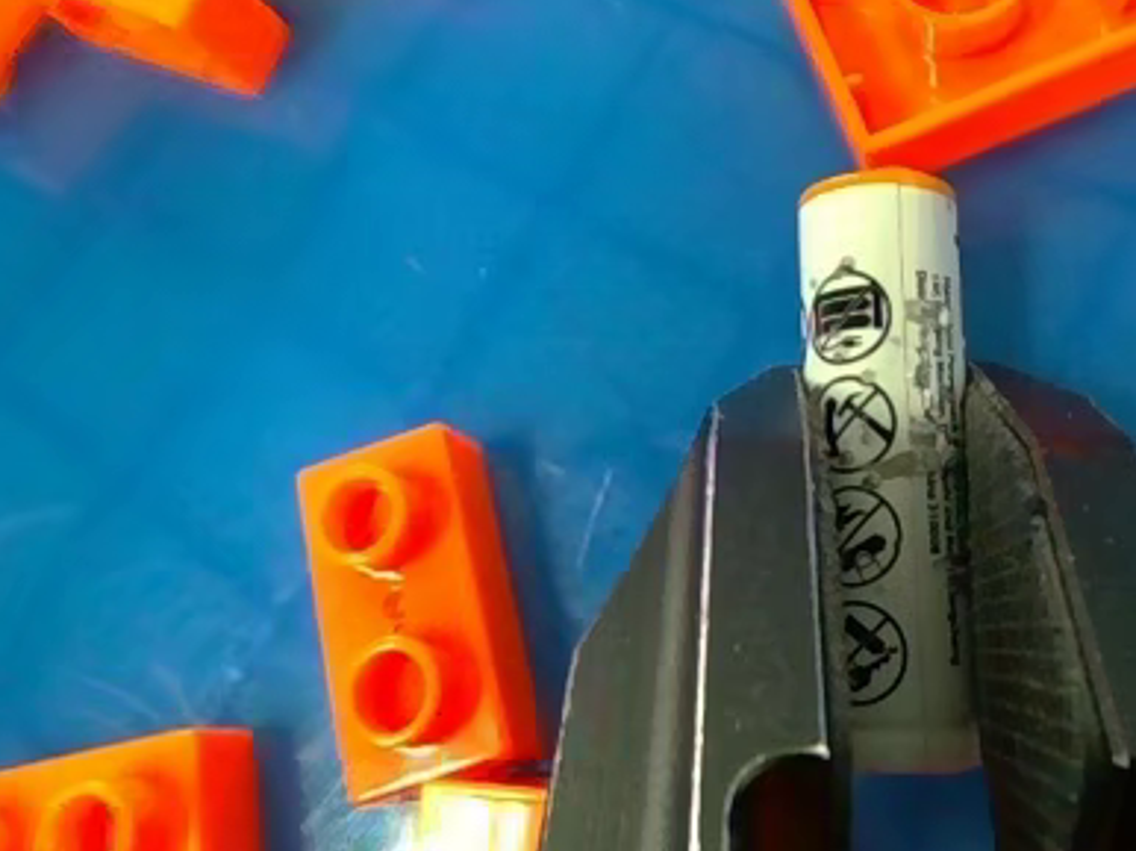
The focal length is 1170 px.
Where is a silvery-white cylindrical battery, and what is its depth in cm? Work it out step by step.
Location: (884, 363)
Endpoints: (877, 172), (900, 769)
Size in pixels = sqrt((900 - 877)**2 + (769 - 172)**2) = 597 px
Physical size ~ 5.0 cm
Depth = focal length * physical size / size in pixels = 1170 * 5.0 / 597 = 9.8 cm
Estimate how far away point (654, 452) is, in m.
0.116
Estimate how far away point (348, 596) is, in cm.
10.9
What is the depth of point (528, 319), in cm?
12.4
